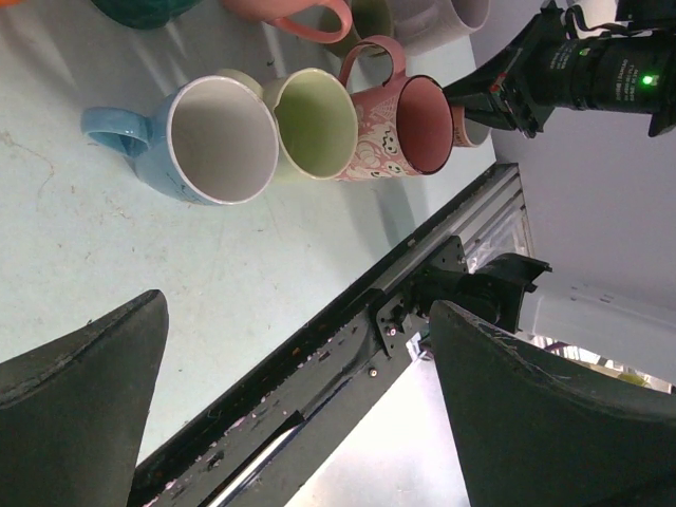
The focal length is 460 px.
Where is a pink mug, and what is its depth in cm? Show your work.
Location: (390, 150)
Opposite edges: (395, 175), (397, 42)
Apparent span = √((397 - 395)² + (175 - 42)²) = 133 px
Physical span ≈ 11.1 cm
Distance = focal length · physical span / apparent span = 460 · 11.1 / 133 = 38.4 cm
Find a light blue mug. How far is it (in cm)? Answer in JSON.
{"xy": [204, 147], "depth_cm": 35.1}
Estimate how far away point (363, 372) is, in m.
0.54
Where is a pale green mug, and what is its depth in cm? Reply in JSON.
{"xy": [306, 97], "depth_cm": 39.6}
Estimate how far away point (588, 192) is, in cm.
69.1
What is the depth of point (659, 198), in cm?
62.9
